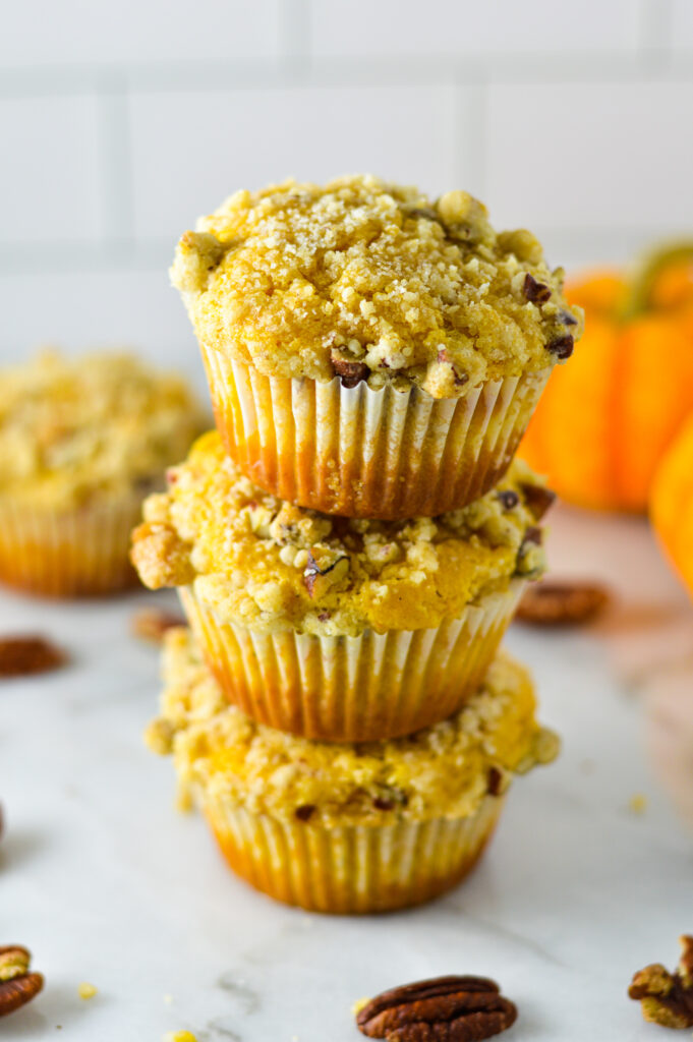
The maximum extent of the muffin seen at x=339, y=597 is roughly 7.3 cm.
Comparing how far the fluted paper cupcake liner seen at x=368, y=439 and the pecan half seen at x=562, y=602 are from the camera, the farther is the pecan half.
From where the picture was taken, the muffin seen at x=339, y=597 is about 32.7 cm away.
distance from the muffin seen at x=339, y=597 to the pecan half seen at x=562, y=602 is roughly 16.0 cm
